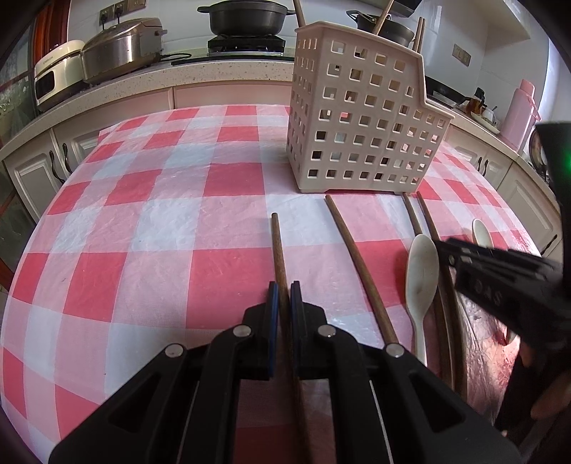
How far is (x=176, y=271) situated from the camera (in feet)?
0.444

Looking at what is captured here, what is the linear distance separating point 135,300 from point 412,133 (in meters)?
0.260

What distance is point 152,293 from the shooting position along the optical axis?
0.401ft

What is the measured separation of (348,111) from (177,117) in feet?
1.091

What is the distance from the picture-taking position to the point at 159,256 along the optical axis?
0.463 feet

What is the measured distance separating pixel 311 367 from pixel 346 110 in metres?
0.163

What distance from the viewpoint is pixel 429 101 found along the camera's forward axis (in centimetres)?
38.9

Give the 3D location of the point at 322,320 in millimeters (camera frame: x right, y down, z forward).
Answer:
(16, 37, 89)

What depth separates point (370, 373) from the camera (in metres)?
0.064

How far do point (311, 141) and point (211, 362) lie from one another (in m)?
0.158

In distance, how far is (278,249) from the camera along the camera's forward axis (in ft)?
0.511

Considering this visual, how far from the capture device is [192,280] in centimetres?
13.3

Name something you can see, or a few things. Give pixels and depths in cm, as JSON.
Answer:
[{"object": "beige perforated utensil caddy", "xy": [357, 121], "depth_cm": 15.0}, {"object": "brown wooden chopstick", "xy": [277, 246], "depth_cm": 15.7}]

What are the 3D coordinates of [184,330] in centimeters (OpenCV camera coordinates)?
(-5.9, 5.6, 11.1)

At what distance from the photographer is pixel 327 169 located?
18.4 cm

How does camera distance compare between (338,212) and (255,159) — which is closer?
(338,212)

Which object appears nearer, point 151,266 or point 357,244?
point 151,266

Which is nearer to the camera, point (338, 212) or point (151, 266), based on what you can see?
point (151, 266)
